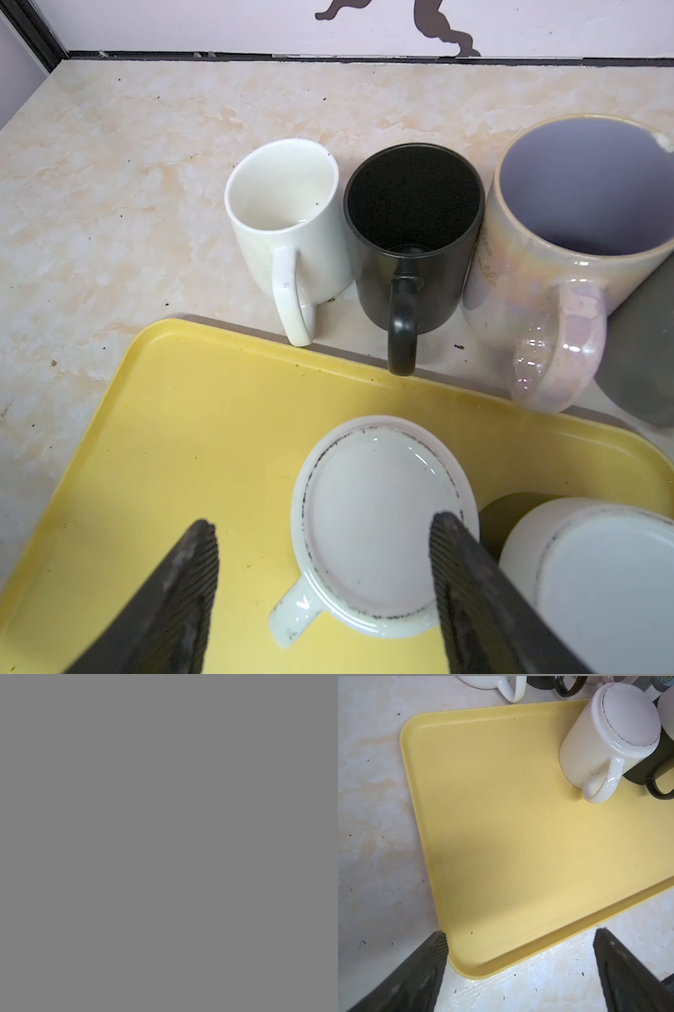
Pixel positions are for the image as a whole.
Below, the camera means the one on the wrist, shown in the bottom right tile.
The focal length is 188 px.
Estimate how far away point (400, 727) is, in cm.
21.8
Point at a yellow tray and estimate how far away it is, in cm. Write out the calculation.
Location: (538, 850)
Edge pixels: (532, 704), (589, 929)
Apparent span = √((589 − 532)² + (929 − 704)²) = 232 px
True span ≈ 27.4 cm
Distance = focal length × true span ÷ apparent span = 188 × 27.4 ÷ 232 = 22.2 cm
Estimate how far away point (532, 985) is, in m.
0.196
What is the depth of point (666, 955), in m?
0.237
